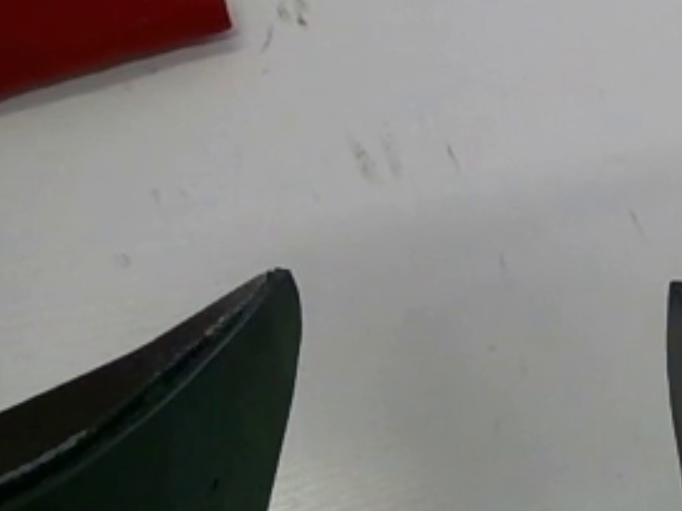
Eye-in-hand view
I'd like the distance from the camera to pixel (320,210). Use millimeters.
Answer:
424
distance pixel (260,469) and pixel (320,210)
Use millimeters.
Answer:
290
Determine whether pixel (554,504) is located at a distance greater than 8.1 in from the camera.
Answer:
yep
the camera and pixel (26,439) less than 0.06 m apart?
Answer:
nope
